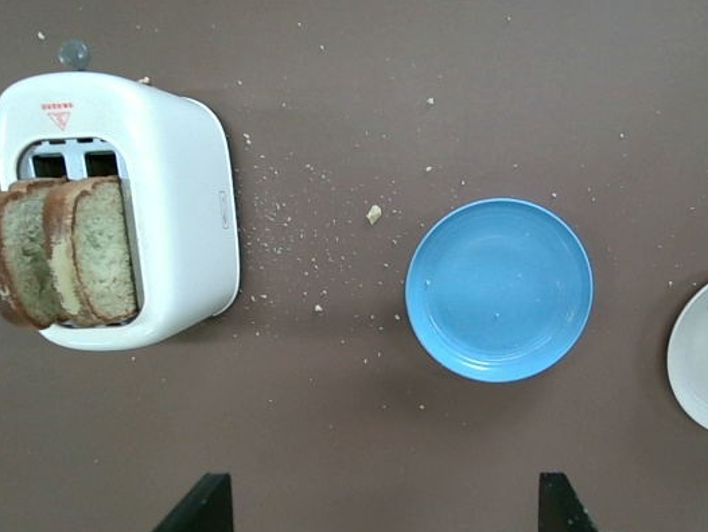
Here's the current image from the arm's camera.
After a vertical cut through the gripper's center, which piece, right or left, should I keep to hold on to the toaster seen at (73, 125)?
left
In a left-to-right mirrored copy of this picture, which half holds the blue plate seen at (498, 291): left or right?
left
